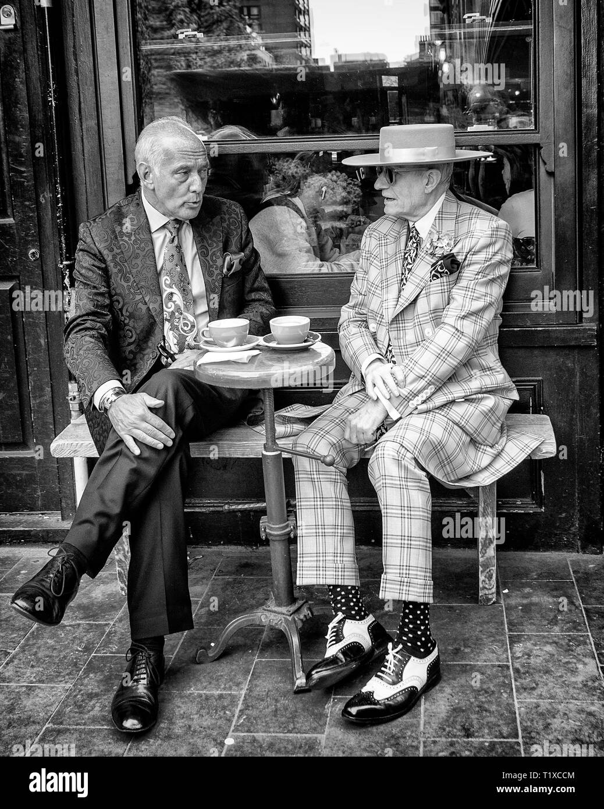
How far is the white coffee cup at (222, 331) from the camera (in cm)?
290.6
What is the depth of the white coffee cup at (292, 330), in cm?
287.3
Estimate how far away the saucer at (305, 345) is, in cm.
287.1
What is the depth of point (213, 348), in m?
2.926
